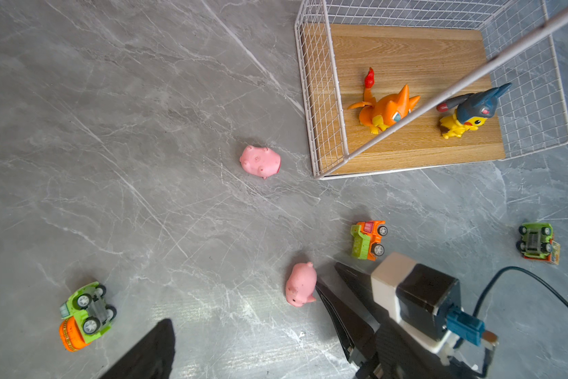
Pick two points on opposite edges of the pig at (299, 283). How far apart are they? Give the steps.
Real size ≈ 3.2 cm
Edge pixels: (286, 283), (315, 285)
Apparent size = √((315 - 286)² + (285 - 283)²) = 29 px
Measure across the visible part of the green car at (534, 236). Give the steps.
Real size ≈ 4.8 cm
Edge pixels: (534, 258), (535, 223)
Apparent size = √((535 - 534)² + (258 - 223)²) = 35 px
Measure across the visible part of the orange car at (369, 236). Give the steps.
Real size ≈ 4.2 cm
Edge pixels: (369, 221), (369, 259)
Apparent size = 259 - 221 = 38 px
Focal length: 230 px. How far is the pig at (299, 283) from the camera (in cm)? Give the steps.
Distance = focal length × real size / apparent size = 230 × 3.2 / 29 = 25.4 cm
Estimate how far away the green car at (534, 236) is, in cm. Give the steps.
Distance = focal length × real size / apparent size = 230 × 4.8 / 35 = 31.5 cm
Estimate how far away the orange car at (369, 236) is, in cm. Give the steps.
Distance = focal length × real size / apparent size = 230 × 4.2 / 38 = 25.4 cm
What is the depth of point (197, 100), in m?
0.28
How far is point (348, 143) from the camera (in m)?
0.29
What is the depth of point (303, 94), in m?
0.30
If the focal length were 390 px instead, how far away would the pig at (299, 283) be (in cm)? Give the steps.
Distance = focal length × real size / apparent size = 390 × 3.2 / 29 = 43.0 cm
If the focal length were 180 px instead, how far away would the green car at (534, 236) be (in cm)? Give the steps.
Distance = focal length × real size / apparent size = 180 × 4.8 / 35 = 24.7 cm
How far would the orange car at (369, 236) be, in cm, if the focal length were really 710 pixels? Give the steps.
Distance = focal length × real size / apparent size = 710 × 4.2 / 38 = 78.5 cm
